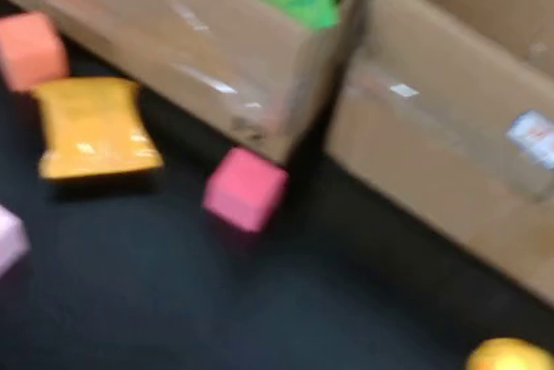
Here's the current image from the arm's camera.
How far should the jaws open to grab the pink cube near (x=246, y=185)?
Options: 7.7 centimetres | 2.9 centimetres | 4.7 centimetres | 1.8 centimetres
4.7 centimetres
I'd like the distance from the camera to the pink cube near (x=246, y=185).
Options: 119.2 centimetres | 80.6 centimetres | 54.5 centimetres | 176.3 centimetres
54.5 centimetres
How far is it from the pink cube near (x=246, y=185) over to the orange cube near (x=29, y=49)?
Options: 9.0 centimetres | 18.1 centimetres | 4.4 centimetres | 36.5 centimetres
18.1 centimetres
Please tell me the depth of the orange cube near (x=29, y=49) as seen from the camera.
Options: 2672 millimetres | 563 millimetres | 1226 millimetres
563 millimetres
